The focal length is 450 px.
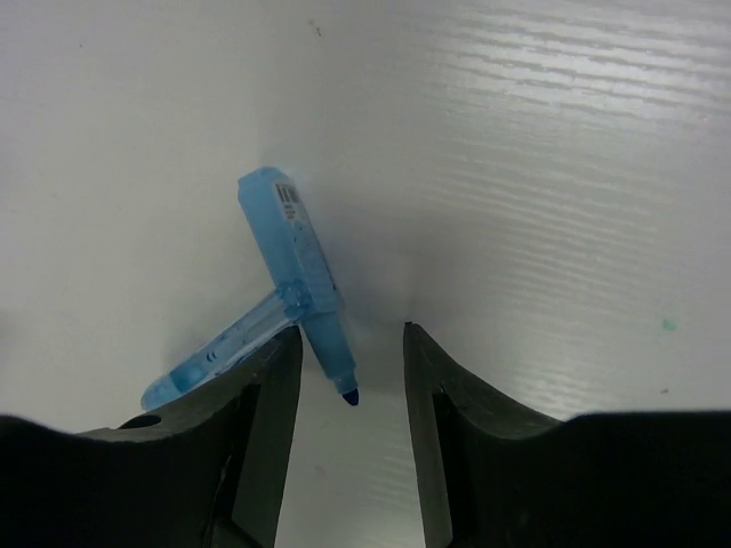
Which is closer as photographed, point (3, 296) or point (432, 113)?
point (432, 113)

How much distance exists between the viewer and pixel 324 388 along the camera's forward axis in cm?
16.5

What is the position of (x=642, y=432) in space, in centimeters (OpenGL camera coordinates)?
(2.0, -1.1, -3.3)

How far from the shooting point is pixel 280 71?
0.142 metres

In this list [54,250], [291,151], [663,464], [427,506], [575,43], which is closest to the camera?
[663,464]

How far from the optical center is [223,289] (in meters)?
0.163

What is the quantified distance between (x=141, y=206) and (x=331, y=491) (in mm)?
129

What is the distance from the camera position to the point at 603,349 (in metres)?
0.144

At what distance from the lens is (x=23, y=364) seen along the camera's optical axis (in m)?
0.188

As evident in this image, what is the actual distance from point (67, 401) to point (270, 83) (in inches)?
6.12

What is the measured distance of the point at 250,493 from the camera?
0.271ft

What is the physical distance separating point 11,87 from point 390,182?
0.140 meters

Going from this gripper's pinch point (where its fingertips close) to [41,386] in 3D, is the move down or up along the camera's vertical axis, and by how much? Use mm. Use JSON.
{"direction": "down", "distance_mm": 27}

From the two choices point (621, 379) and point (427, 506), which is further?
point (621, 379)

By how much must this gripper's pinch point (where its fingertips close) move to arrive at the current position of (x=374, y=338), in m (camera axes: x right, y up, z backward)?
(0.007, -0.002, -0.008)

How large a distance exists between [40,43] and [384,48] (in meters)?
0.120

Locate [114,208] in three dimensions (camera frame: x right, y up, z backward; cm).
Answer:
(-9.2, 2.5, -16.3)

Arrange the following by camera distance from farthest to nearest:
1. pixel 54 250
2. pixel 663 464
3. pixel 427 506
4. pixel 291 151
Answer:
1. pixel 54 250
2. pixel 291 151
3. pixel 427 506
4. pixel 663 464

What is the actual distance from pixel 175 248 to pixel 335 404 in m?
0.081

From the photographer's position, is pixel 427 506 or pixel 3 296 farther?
pixel 3 296

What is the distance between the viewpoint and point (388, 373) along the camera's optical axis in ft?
0.523

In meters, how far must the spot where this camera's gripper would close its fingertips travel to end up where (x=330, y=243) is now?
0.032

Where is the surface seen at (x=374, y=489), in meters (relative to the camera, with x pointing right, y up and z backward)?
(0.002, -0.081, -0.172)

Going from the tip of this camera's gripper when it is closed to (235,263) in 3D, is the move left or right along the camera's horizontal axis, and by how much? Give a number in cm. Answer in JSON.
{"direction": "left", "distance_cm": 4.2}

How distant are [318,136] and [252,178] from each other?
0.084ft

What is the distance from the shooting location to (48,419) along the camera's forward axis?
0.193 m

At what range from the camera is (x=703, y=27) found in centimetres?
11.9
